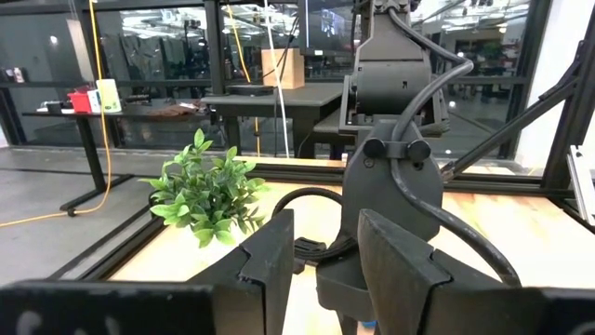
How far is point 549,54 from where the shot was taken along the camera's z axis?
2.75 m

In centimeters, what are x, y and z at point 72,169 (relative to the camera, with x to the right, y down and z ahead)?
(-255.9, -1.0, 335.5)

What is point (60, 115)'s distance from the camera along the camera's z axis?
2158 millimetres

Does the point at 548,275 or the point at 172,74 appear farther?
the point at 172,74

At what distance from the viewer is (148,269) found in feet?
1.41

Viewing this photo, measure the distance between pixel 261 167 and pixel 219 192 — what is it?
359mm

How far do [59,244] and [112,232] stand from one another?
1.049 ft

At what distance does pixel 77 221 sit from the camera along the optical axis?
91.56 inches

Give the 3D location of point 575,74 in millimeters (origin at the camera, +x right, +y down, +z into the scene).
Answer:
(496, -172, 538)

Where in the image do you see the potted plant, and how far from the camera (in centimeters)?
(206,194), 39.3 centimeters

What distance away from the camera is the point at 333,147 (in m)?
1.00

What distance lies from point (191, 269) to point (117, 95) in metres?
2.12

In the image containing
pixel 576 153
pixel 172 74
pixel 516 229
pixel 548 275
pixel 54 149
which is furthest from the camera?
pixel 54 149

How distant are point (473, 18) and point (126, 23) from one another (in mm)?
3797

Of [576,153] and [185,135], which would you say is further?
[185,135]

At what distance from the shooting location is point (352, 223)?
0.673 feet

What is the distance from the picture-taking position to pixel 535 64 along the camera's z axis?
296.6cm

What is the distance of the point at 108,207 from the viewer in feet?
8.36
